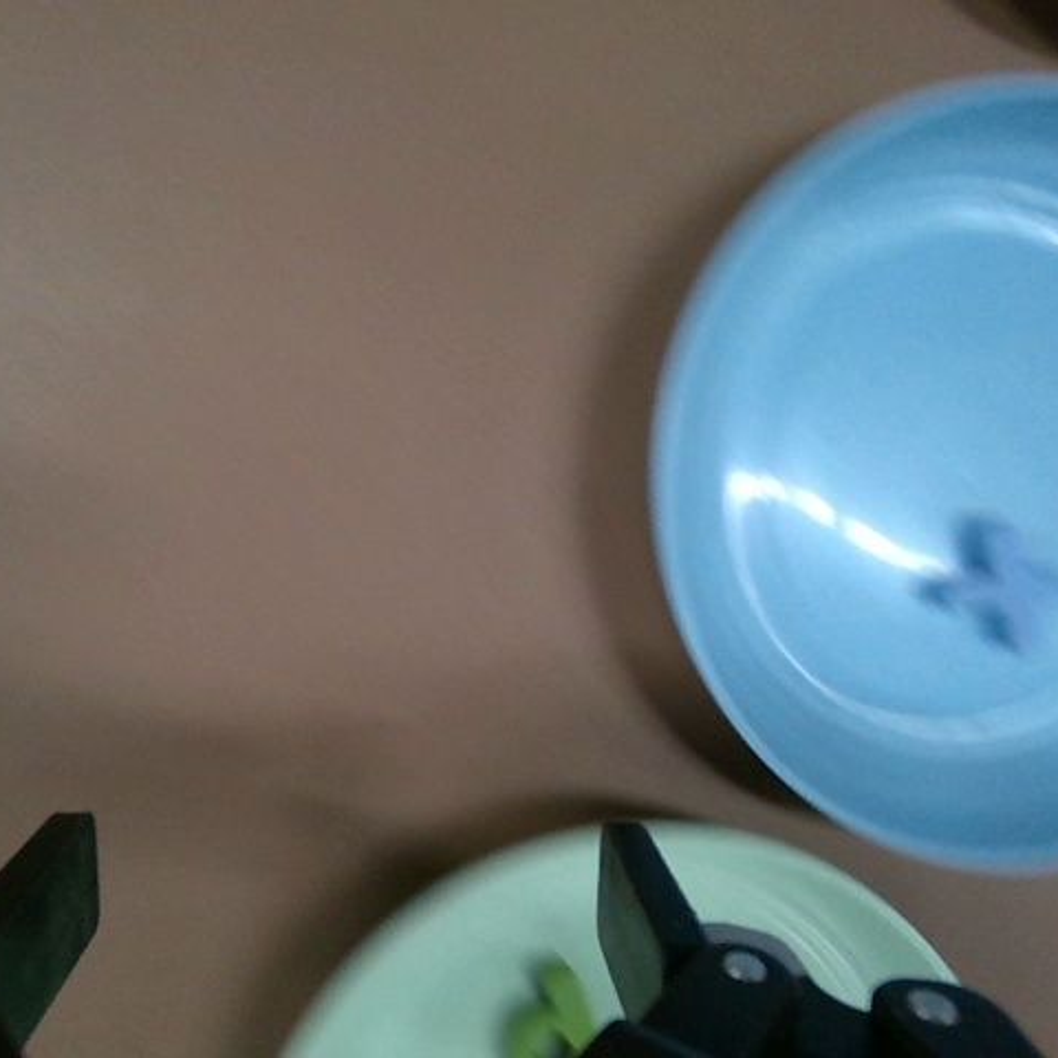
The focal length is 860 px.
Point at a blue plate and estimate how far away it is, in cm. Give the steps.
Location: (878, 439)
Edges: (877, 111), (877, 838)
Size in the image = 838 - 111 = 727 px
Real size: about 18.7 cm
Depth = focal length * real size / size in the image = 860 * 18.7 / 727 = 22.1 cm
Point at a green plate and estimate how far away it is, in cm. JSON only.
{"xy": [433, 986], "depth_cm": 22.1}
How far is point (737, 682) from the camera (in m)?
0.219
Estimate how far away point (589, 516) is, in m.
0.230
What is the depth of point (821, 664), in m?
0.232
